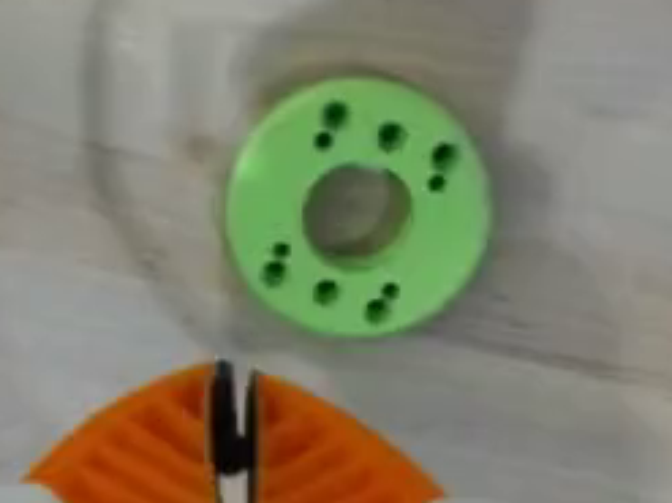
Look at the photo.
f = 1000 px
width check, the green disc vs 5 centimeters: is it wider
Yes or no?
Yes

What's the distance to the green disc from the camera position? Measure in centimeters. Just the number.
32.5

